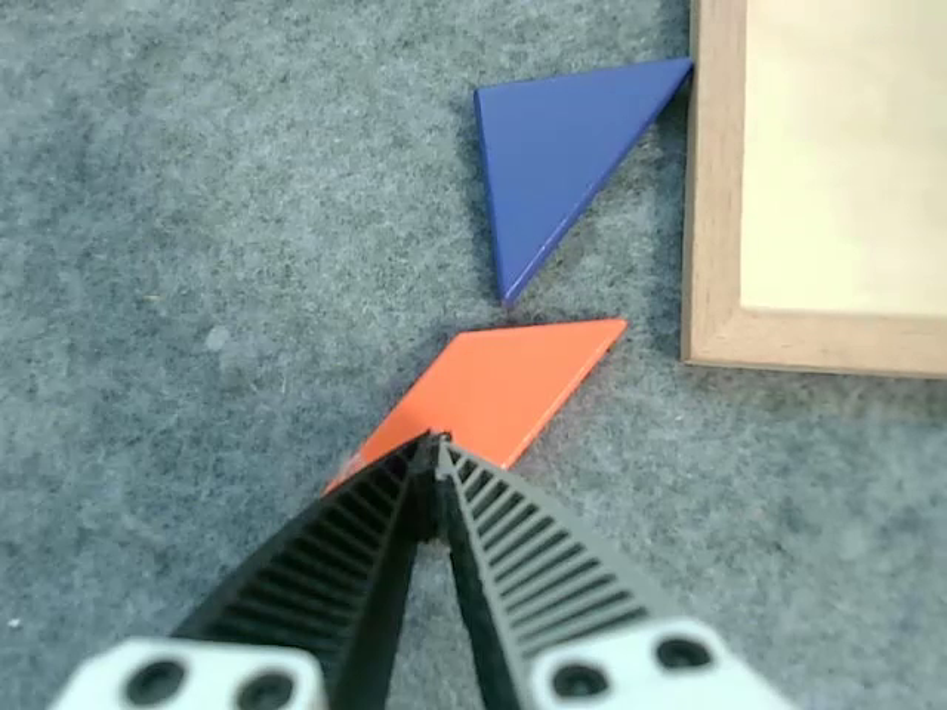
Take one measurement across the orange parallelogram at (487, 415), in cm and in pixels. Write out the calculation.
True span ≈ 2.5 cm
Edge pixels: (430, 366), (525, 448)
Apparent span = √((525 − 430)² + (448 − 366)²) = 125 px
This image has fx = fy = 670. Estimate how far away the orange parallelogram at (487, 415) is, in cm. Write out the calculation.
Distance from the camera = focal length × true span / apparent span = 670 × 2.5 / 125 = 13.4 cm
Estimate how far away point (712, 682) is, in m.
0.068
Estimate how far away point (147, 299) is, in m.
0.152
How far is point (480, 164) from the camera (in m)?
0.149
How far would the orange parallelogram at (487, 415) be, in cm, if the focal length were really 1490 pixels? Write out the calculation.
Distance from the camera = focal length × true span / apparent span = 1490 × 2.5 / 125 = 29.8 cm
